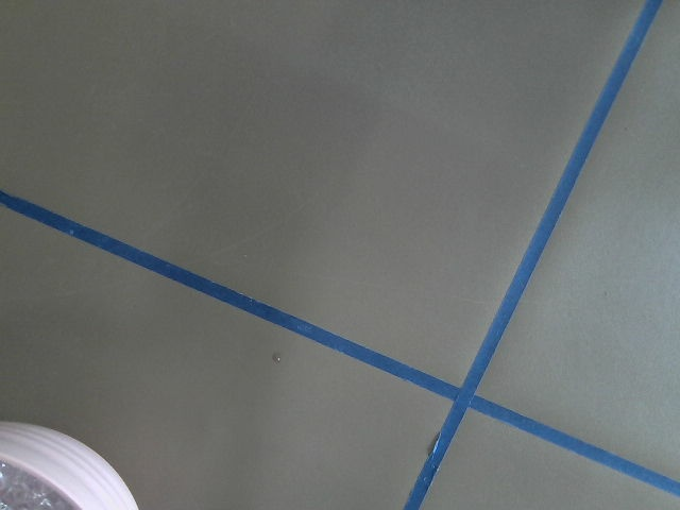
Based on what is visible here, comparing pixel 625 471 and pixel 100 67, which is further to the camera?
pixel 625 471

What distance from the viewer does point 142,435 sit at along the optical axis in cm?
33.6

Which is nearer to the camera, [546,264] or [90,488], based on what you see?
[90,488]

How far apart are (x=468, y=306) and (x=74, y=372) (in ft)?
0.885

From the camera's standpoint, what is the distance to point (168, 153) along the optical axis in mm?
322

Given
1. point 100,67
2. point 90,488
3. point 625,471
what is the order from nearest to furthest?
point 90,488, point 100,67, point 625,471

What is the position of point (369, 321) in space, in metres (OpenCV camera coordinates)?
(0.019, 0.046, 0.333)

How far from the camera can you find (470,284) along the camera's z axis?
33.2 centimetres

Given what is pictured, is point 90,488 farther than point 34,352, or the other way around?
point 34,352

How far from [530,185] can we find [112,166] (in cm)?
27.7

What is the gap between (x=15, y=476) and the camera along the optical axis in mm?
293

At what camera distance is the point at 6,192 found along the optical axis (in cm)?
32.2

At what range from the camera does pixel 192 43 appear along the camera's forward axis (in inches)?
12.50

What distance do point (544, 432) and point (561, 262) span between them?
0.390ft

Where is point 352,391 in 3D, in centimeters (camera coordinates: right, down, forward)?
(0.7, 9.5, 33.6)

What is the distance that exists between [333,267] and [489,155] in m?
0.127

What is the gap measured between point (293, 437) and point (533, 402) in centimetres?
16.7

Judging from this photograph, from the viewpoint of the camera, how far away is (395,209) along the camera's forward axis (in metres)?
0.328

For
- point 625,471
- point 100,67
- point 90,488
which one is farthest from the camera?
point 625,471

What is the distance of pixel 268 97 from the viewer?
1.052 ft

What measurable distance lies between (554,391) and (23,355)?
0.362m

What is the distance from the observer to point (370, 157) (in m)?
0.325

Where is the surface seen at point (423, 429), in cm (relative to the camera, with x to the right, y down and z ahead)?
(5.7, 12.2, 33.9)
